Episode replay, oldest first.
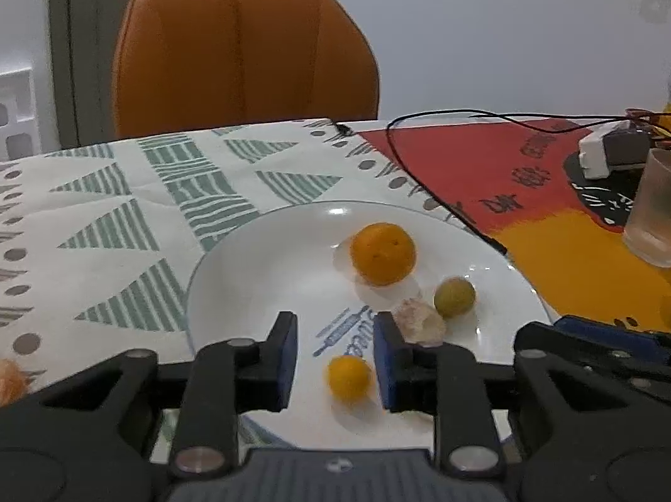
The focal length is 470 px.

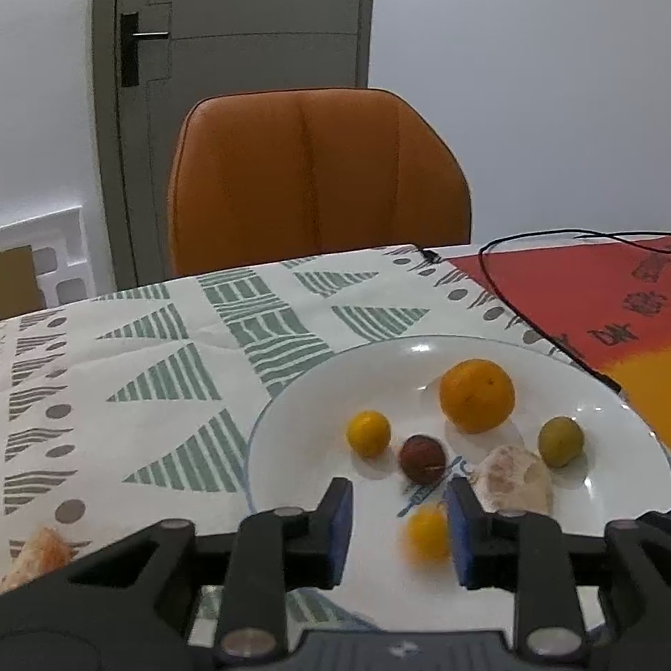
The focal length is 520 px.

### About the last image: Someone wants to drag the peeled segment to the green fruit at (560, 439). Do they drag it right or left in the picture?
right

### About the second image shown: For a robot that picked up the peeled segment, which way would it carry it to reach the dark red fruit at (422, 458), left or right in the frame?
right

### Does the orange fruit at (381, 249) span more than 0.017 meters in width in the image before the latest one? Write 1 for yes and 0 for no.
1

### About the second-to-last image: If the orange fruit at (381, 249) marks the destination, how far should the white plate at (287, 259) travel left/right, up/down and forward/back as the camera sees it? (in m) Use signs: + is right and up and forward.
[0.061, 0.006, -0.006]

